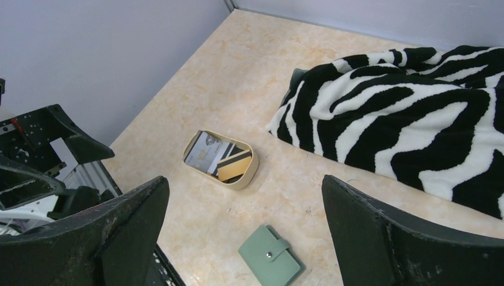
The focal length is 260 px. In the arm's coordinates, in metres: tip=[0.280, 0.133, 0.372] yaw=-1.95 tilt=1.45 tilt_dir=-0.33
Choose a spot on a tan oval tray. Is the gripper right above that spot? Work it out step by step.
Tan oval tray: pixel (246, 179)
Going straight down, the gripper lands at: (326, 264)
Offset right in the picture ~ -0.137 m
Offset up in the picture ~ 0.170 m
Picture right, in the arm's axes = (cos(yaw), sin(yaw)) = (cos(-1.95), sin(-1.95)) = (-0.370, -0.929)
Picture up, in the arm's axes = (-sin(yaw), cos(yaw)) = (0.929, -0.370)
Move = offset right * picture right + offset up * picture up = -0.137 * (-0.370, -0.929) + 0.170 * (0.929, -0.370) = (0.209, 0.064) m
Target = tip + move = (0.280, 0.133) + (0.209, 0.064) = (0.489, 0.197) m
Length of the move = sqrt(0.209**2 + 0.064**2) = 0.219 m
Lined up (within 0.02 m)? 0.219 >= 0.02, so no
